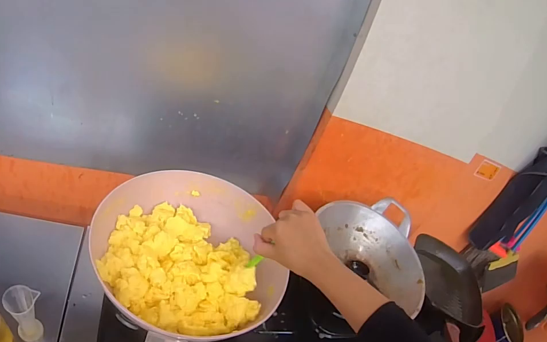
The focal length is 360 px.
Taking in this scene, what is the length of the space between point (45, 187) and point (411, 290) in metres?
0.894

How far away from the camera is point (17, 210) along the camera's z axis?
31.66 inches

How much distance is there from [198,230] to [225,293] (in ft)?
0.474

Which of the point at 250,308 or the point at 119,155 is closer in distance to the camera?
the point at 250,308

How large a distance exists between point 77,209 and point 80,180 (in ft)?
0.364

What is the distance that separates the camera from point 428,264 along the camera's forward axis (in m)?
0.852

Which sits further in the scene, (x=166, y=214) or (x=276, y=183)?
(x=276, y=183)

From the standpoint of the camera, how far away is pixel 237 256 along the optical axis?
1.885 feet

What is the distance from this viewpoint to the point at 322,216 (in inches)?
27.89

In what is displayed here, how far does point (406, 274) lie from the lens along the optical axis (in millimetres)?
683

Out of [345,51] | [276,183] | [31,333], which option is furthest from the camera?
[276,183]

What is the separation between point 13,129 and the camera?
639 mm

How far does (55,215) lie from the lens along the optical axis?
0.843 meters

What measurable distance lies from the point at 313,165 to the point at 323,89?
161 millimetres

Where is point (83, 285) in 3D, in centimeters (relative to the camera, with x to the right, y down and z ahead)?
(-36.1, 22.6, 59.0)

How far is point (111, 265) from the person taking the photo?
46.1cm

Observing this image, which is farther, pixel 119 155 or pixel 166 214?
pixel 119 155

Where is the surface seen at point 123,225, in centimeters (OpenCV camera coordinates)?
(-24.0, 8.8, 53.1)

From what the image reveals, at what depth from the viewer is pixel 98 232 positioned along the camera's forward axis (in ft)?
1.558

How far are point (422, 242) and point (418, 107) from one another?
13.92 inches

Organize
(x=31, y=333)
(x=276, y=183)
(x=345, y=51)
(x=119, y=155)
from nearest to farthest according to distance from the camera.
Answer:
1. (x=31, y=333)
2. (x=345, y=51)
3. (x=119, y=155)
4. (x=276, y=183)

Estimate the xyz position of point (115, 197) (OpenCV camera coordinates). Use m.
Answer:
(-0.248, 0.042, 0.520)

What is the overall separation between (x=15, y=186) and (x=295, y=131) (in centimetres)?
72.9
